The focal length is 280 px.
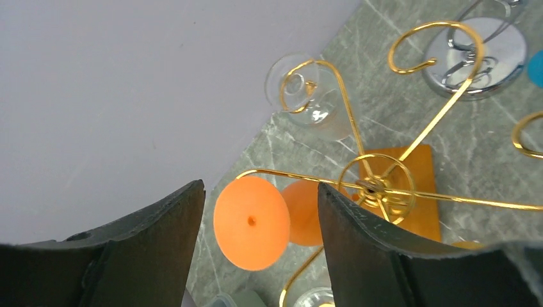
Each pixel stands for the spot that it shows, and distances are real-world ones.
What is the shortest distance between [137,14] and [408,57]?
470mm

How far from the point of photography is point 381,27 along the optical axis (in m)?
0.565

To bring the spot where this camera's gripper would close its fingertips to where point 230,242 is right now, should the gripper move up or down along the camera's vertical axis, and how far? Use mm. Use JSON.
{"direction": "down", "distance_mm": 55}

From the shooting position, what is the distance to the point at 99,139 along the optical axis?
0.435m

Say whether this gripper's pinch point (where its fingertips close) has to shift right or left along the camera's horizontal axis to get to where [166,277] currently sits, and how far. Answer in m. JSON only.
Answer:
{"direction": "left", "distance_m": 0.031}

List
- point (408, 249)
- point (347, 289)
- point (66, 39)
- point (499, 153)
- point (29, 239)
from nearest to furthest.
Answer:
1. point (408, 249)
2. point (347, 289)
3. point (66, 39)
4. point (499, 153)
5. point (29, 239)

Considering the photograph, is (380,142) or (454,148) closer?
(454,148)

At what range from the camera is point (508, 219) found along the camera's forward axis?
0.411 metres

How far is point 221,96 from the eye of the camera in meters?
0.533

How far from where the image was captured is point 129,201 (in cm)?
55.8

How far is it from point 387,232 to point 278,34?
1.670 ft

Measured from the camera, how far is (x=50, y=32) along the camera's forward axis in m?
0.313

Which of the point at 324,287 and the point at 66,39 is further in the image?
the point at 324,287

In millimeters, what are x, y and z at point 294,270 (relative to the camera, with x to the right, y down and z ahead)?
(47, 230, 551)

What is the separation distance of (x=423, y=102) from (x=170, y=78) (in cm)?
44.4

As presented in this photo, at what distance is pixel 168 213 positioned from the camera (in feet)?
0.322

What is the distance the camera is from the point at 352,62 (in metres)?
0.581

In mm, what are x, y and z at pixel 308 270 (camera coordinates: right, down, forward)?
(74, 224, 537)

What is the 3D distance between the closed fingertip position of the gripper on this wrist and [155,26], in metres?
0.335

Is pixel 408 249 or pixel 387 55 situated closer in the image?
pixel 408 249

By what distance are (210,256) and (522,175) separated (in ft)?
2.015

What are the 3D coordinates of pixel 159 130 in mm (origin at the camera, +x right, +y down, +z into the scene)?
(-199, -45, 495)

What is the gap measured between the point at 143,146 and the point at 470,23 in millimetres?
609

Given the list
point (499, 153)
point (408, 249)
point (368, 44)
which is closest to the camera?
point (408, 249)

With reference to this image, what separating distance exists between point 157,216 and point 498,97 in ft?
1.817

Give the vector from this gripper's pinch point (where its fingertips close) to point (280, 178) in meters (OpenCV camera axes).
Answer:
(0.028, 0.034, 0.457)

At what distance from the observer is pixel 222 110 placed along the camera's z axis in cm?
55.6
